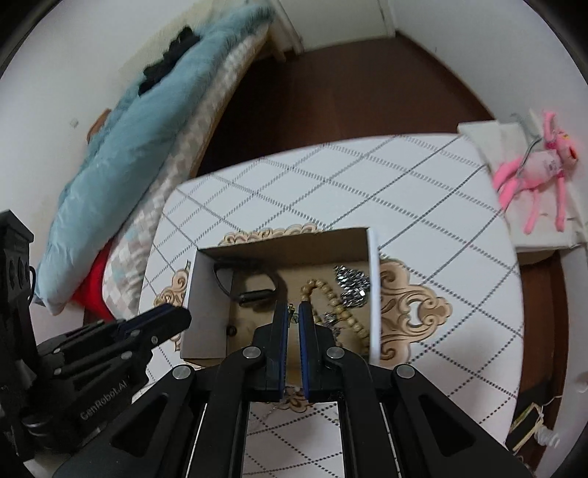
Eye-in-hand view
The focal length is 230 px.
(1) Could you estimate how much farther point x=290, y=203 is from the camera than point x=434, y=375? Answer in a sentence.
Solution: Point x=290, y=203 sits deeper in the scene than point x=434, y=375, by 132mm.
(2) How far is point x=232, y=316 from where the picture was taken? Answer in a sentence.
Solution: Point x=232, y=316 appears at a camera distance of 261mm.
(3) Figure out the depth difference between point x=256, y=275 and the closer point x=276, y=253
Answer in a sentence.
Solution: The front-to-back separation from point x=276, y=253 back to point x=256, y=275 is 44mm.
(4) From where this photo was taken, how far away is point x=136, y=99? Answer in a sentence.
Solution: The camera sees point x=136, y=99 at a depth of 1001mm.
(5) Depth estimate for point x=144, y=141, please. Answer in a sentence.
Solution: The depth of point x=144, y=141 is 396mm.
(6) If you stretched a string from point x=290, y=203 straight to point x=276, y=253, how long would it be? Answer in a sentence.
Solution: The direct distance between point x=290, y=203 and point x=276, y=253 works out to 94mm.
